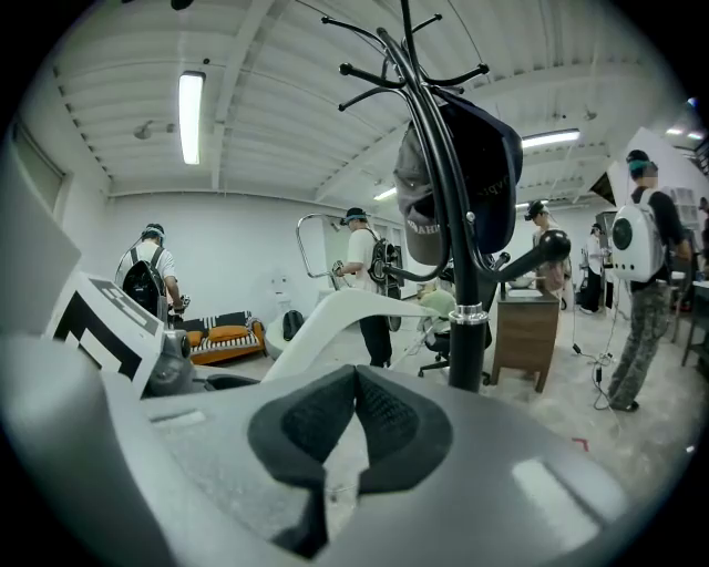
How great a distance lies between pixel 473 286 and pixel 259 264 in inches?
126.59

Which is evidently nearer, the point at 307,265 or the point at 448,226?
the point at 448,226

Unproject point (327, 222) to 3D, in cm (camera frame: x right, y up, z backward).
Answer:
(-63.8, 137.1, -363.6)

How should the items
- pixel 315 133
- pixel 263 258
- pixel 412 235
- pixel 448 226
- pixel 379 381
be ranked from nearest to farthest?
pixel 379 381
pixel 448 226
pixel 412 235
pixel 315 133
pixel 263 258

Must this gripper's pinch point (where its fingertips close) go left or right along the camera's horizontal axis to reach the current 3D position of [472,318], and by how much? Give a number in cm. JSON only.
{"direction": "right", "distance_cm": 15.7}

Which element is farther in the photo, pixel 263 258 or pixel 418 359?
pixel 263 258

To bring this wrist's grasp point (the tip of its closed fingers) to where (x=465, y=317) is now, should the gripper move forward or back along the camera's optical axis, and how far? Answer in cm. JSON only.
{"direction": "forward", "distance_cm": 8.6}

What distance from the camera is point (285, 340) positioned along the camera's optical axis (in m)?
2.308

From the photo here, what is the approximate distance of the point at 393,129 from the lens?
1.826m

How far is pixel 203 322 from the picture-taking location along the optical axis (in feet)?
6.777

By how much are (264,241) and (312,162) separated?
165.4cm

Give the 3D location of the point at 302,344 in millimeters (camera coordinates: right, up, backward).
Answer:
(-49, -59, -148)

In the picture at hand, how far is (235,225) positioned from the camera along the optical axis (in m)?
2.524

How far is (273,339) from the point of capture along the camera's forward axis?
7.189 ft

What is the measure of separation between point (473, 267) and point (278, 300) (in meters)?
2.919

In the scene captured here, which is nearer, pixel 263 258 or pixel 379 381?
pixel 379 381

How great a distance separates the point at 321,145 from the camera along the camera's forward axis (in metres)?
2.051

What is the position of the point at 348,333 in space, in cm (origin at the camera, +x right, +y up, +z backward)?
(-13.5, -96.8, -307.0)

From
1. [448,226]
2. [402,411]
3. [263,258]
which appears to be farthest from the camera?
[263,258]

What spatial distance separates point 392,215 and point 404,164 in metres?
4.870

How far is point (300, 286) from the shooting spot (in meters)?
3.231

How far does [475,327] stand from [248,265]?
10.587ft

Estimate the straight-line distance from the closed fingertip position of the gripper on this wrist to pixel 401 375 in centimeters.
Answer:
3.8

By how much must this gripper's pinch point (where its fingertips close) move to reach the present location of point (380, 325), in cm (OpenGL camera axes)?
(23.9, -34.2, -141.2)

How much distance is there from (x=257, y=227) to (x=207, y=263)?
107.9cm

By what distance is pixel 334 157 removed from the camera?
236.6 cm

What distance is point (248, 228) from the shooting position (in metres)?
2.670
